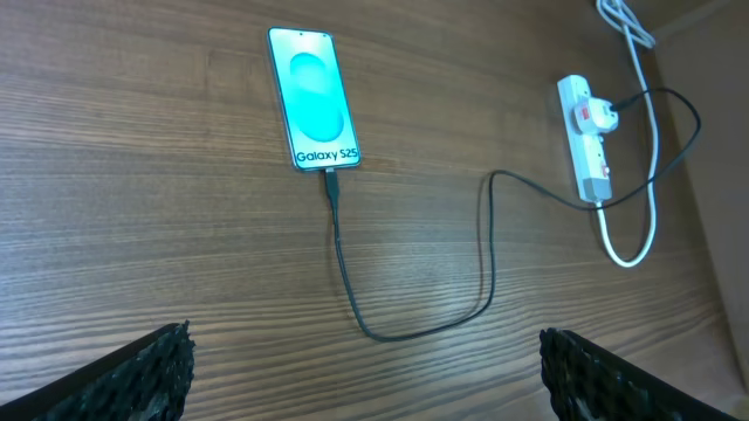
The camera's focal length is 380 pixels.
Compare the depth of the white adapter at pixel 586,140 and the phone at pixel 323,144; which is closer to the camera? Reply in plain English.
The nearer one is the phone.
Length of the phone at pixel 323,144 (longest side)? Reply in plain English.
I'd put the phone at pixel 323,144 at 143mm.
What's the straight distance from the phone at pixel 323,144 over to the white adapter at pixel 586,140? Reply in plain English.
About 433mm.
